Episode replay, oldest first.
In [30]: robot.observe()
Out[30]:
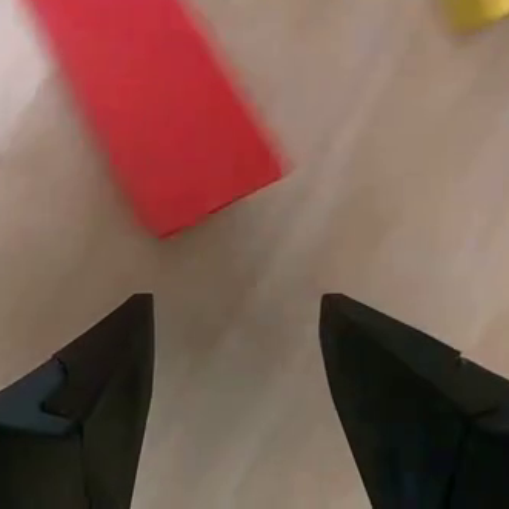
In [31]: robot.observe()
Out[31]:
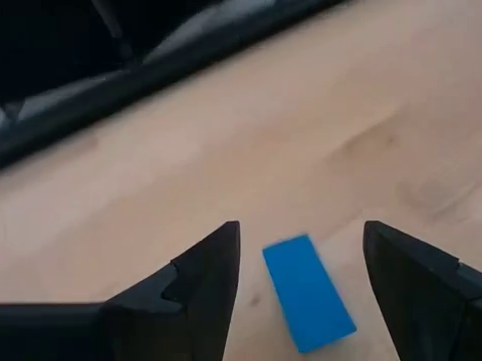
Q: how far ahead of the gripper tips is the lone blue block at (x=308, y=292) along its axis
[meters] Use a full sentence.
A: The lone blue block at (x=308, y=292) lies ahead of the gripper tips, along the gripper axis, by 0.048 m.
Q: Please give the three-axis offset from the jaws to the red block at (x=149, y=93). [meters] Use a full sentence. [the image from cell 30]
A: To touch the red block at (x=149, y=93), the robot must shift its gripper 0.017 m to the left, 0.049 m up and 0.004 m forward.
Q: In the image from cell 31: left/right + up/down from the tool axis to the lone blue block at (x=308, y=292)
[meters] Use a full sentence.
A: In the plane at right angles to the fingers, the tool must move to align with the lone blue block at (x=308, y=292) by 0.011 m to the right and 0.059 m down.
